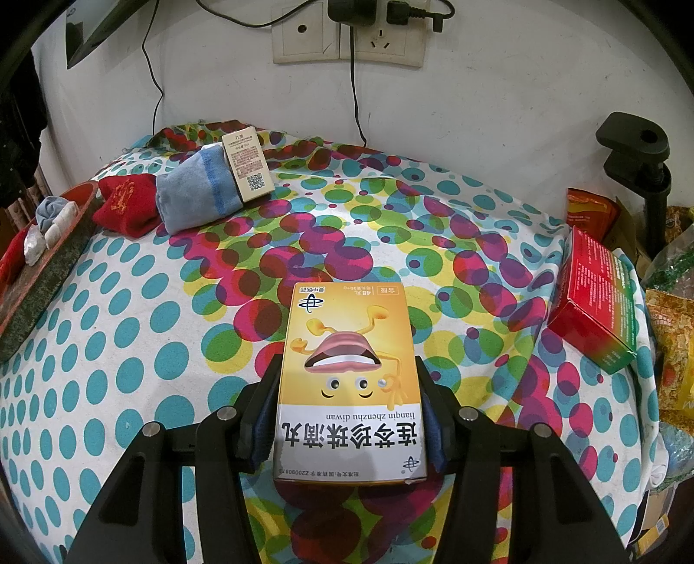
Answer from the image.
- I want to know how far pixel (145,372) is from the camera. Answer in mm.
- 117 mm
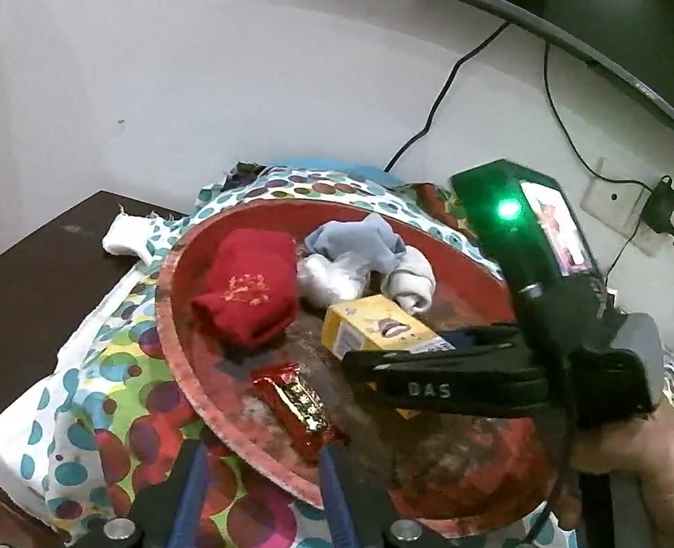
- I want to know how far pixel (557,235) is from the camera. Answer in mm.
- 151 mm
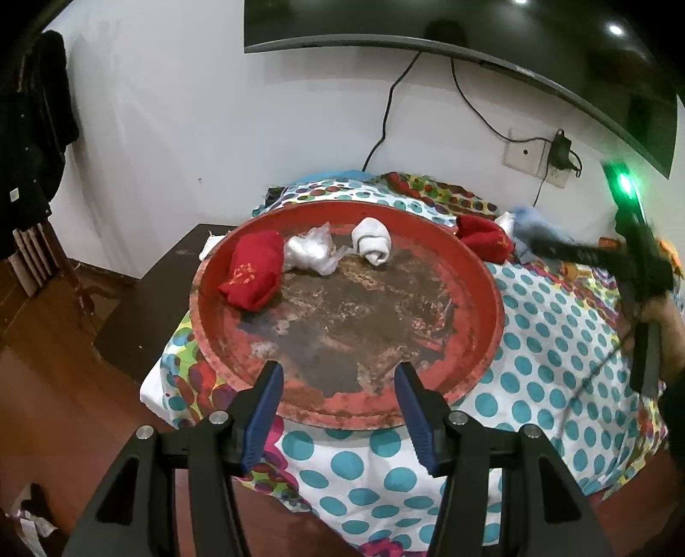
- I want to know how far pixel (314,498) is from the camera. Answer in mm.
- 170 mm
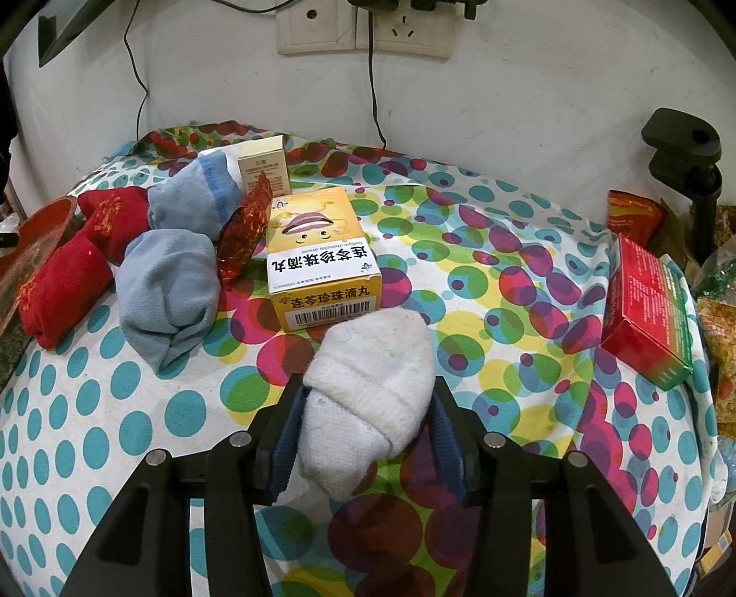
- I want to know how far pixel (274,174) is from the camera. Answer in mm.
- 163 mm
